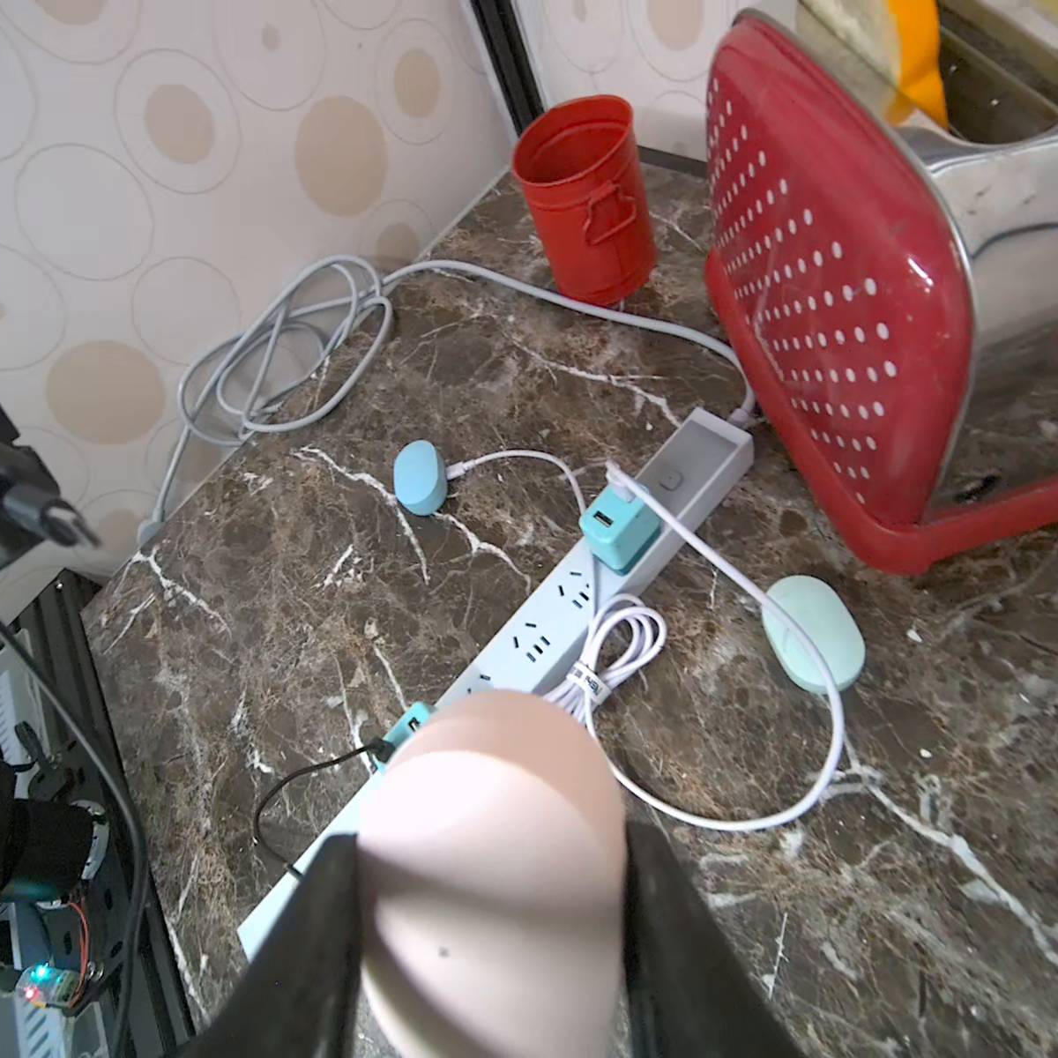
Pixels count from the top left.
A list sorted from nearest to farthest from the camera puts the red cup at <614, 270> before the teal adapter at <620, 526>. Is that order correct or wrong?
wrong

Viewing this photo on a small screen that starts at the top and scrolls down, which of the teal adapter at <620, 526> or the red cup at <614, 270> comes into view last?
the teal adapter

